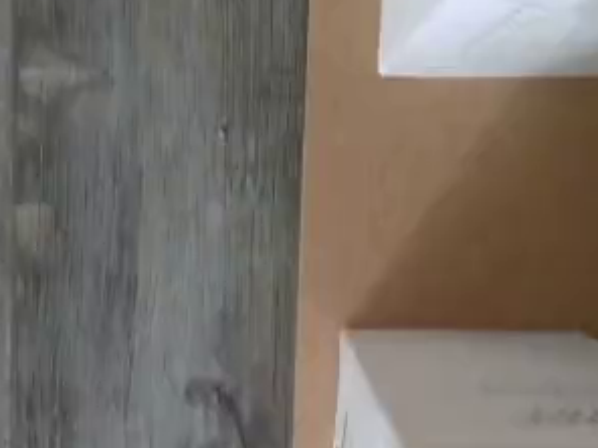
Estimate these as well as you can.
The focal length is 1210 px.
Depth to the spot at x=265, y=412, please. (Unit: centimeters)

roughly 40.3cm

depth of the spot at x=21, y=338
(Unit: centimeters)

roughly 39.8cm

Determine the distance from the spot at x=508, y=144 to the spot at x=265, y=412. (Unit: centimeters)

roughly 13.0cm

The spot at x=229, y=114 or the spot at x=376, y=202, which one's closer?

the spot at x=376, y=202

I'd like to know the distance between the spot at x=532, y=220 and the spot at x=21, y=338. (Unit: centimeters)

roughly 17.3cm

